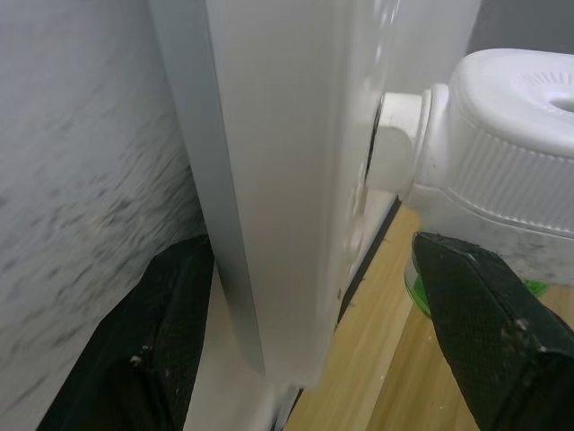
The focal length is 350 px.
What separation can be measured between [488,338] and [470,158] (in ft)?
0.14

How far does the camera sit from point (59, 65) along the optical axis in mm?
53

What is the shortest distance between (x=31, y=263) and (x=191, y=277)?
0.03 meters

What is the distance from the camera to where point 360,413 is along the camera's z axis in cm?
29.1

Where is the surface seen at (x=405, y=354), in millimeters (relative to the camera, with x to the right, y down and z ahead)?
(109, 129, 321)

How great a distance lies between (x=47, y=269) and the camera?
0.210ft

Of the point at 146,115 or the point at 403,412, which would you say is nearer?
the point at 146,115

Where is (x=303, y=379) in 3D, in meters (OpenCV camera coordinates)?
(0.006, 0.053, 0.112)

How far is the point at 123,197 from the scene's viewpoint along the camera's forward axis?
7.3 centimetres

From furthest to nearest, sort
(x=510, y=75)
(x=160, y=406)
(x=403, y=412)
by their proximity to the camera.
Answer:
(x=403, y=412) > (x=510, y=75) > (x=160, y=406)

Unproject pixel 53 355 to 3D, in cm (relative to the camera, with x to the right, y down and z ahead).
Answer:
(-4.8, 2.9, 7.2)

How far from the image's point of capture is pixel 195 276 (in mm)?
75

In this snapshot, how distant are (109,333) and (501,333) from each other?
67mm

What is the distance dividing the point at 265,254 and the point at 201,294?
0.65 inches

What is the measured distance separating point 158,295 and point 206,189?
2.2cm

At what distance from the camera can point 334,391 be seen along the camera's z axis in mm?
306

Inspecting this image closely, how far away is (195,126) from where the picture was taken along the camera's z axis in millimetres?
61

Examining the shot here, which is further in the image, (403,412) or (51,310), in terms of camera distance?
(403,412)

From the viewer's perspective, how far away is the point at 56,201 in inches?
2.41

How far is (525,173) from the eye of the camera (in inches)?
3.08

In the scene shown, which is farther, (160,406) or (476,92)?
(476,92)

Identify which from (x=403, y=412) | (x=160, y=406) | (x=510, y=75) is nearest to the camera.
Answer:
(x=160, y=406)

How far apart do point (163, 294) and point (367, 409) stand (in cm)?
28.5
